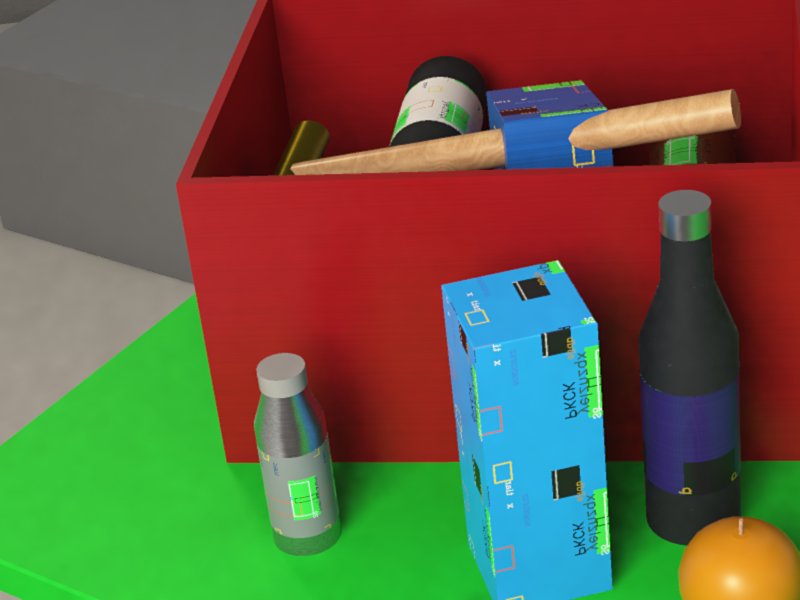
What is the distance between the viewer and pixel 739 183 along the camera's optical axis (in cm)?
121.2

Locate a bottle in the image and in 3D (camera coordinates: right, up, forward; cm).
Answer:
(295, 459), at (-6.5, -9.9, 124.6)

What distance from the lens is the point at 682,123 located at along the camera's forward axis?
1.260 m

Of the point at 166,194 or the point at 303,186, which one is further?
the point at 166,194

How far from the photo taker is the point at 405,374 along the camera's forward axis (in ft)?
4.333

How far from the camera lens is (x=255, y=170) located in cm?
144.5

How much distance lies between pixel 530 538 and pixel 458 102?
36.3 centimetres

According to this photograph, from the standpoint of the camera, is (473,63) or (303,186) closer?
(303,186)

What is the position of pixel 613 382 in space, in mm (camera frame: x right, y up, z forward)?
(139, -54, 1303)

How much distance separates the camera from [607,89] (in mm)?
1513

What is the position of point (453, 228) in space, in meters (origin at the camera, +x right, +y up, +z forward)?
(0.033, 0.045, 1.255)

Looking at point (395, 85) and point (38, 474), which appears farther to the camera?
point (395, 85)

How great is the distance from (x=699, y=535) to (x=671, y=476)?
0.222 ft

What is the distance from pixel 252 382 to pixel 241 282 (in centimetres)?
7.9

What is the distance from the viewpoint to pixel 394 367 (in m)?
1.319

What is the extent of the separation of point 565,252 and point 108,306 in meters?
1.774

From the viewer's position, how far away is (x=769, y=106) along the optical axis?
1.504 metres

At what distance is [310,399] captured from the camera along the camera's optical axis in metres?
1.244
